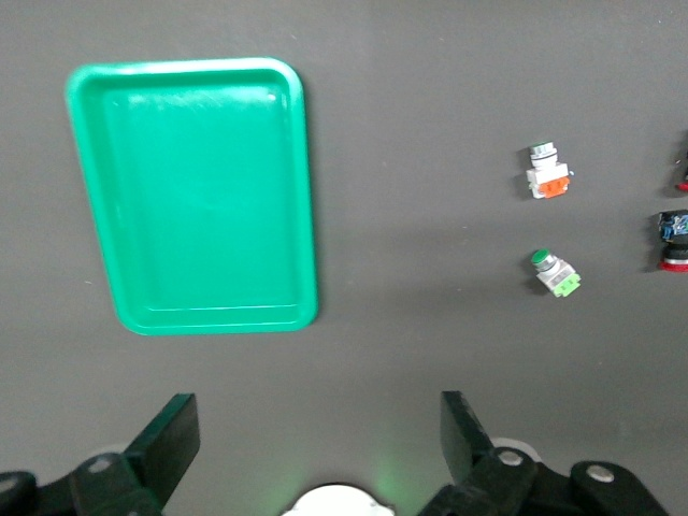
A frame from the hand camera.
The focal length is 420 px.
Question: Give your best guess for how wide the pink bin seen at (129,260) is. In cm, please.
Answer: no pink bin in this image

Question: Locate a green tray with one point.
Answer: (199,195)

